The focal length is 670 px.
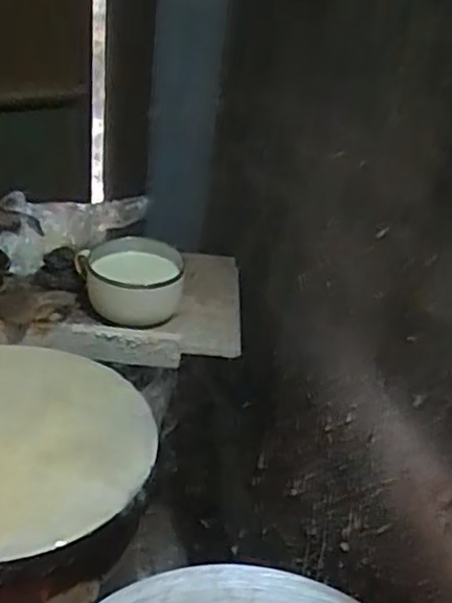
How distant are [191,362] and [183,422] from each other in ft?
0.54

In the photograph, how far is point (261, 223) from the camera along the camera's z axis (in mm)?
1273

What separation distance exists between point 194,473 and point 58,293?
49.4cm

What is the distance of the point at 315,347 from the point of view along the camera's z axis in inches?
39.67

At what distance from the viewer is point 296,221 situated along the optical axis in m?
1.17

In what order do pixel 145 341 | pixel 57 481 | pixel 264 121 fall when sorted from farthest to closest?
pixel 264 121, pixel 145 341, pixel 57 481

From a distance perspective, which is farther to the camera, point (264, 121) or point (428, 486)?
point (264, 121)

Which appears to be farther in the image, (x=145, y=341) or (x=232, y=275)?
(x=232, y=275)

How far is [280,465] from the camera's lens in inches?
45.13

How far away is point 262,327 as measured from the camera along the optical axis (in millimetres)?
1097

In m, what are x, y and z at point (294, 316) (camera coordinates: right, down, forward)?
(0.101, 0.029, 1.045)

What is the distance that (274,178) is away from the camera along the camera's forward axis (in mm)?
1212

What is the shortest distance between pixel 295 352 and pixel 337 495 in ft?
0.74

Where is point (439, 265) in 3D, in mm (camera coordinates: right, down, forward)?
(228, -32, 771)

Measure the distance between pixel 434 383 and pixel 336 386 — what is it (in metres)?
0.22

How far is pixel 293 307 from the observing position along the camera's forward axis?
104.5 centimetres

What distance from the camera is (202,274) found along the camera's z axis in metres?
1.24

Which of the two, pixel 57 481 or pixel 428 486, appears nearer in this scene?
pixel 57 481

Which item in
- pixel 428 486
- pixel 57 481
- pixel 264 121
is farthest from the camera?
pixel 264 121

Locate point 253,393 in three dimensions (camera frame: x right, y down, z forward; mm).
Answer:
(46, 158, 1142)

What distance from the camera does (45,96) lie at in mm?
1440

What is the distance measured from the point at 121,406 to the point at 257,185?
572 mm

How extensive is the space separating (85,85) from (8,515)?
1.00 meters
